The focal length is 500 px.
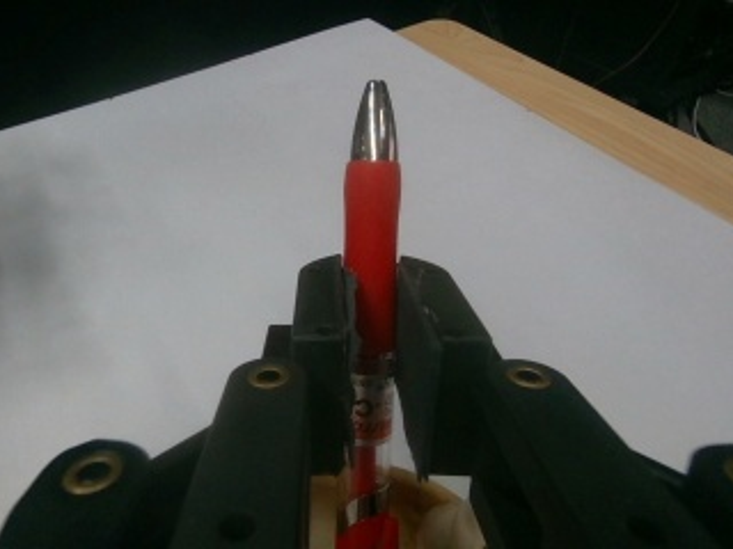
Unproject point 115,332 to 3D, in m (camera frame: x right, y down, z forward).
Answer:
(-0.123, 0.029, 0.234)

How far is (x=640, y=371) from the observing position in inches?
9.05

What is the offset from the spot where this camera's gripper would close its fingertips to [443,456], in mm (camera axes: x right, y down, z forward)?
(14, 22, -34)

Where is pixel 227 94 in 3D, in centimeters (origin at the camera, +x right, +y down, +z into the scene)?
(-11.0, -14.2, 38.4)

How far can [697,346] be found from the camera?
0.785 ft

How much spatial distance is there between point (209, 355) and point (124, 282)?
0.071 metres

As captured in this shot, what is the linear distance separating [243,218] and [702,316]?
0.789 feet

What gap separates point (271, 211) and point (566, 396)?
0.247m

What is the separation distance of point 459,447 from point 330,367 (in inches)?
0.92

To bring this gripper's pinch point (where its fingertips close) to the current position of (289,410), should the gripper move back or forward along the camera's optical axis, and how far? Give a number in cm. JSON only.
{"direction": "back", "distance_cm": 5.1}

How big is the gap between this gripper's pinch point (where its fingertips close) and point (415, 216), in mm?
188

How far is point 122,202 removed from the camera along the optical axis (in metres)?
0.297

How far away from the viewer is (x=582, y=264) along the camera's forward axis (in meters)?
0.272

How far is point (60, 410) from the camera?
20.6 centimetres

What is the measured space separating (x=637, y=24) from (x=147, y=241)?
1.358 meters

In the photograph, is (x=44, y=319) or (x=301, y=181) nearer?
(x=44, y=319)

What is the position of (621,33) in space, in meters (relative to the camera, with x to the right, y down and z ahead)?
(0.615, -0.586, 1.261)

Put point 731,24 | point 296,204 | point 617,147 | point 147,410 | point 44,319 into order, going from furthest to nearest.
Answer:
1. point 731,24
2. point 617,147
3. point 296,204
4. point 44,319
5. point 147,410

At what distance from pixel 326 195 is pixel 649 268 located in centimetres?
18.0

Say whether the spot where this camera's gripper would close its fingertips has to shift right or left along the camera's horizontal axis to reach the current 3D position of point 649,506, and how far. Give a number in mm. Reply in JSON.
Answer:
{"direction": "right", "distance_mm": 29}

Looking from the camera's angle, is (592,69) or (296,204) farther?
(592,69)

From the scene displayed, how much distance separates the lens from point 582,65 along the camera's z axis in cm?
135.4

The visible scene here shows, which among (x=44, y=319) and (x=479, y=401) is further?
(x=44, y=319)

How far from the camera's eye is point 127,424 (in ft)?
0.667

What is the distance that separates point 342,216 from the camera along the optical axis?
29.3 centimetres

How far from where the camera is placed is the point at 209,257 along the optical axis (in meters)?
0.268

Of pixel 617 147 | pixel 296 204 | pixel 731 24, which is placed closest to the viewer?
pixel 296 204
